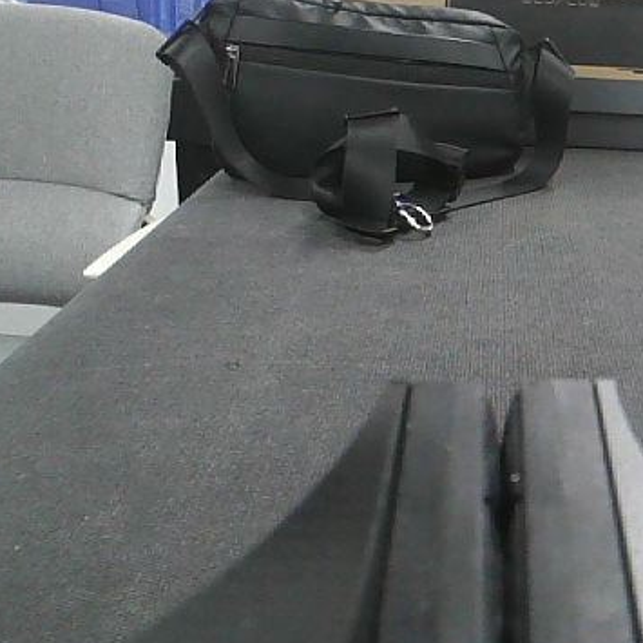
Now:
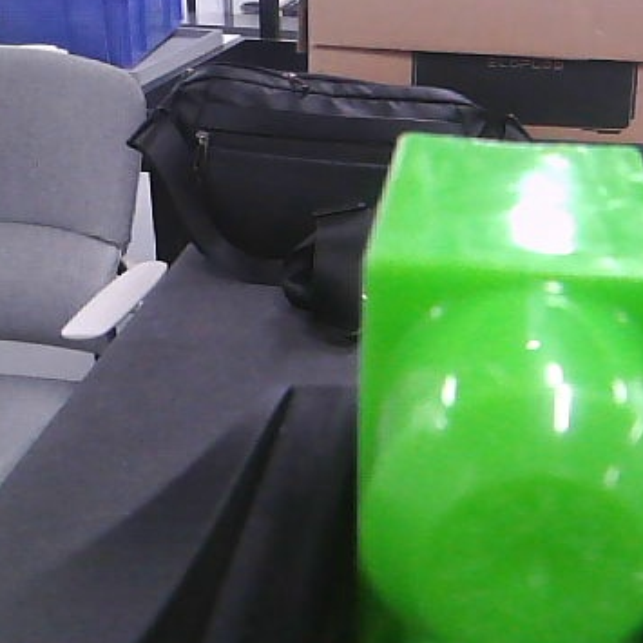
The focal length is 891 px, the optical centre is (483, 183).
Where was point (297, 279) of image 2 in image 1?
[327, 184]
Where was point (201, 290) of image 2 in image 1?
[228, 204]
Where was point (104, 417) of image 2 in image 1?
[125, 293]
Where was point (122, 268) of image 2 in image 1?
[144, 224]
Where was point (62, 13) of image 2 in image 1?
out of view
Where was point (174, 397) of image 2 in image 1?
[199, 279]
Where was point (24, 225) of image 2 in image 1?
[49, 183]
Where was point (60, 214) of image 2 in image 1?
[85, 172]
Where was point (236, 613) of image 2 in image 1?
on the gripper
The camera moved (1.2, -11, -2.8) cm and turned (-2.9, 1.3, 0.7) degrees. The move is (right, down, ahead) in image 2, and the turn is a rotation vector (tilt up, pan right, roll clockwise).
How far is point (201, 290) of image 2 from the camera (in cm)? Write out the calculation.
In image 1: (228, 204)
Lens distortion: small
Without the rotation = (228, 204) rotated by (2.9, -1.3, -0.7) degrees = (206, 162)
Parallax in y = 162 - 290 = -128 px
Pixels from centre = 162 - 183 = -21 px
Depth = (focal length * move down - pixels from centre * move ahead) / parallax = (891 * (-11) - (-21) * (-2.8)) / (-128) = (-9801 - 58.8) / (-128) = -9859.8 / (-128) = 77.0 cm
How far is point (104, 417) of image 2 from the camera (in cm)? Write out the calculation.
In image 1: (125, 293)
Lens distortion: small
Without the rotation = (125, 293) rotated by (2.9, -1.3, -0.7) degrees = (104, 253)
Parallax in y = 253 - 417 = -164 px
Pixels from centre = 253 - 183 = 70 px
Depth = (focal length * move down - pixels from centre * move ahead) / parallax = (891 * (-11) - 70 * (-2.8)) / (-164) = (-9801 - (-196)) / (-164) = -9605 / (-164) = 58.6 cm
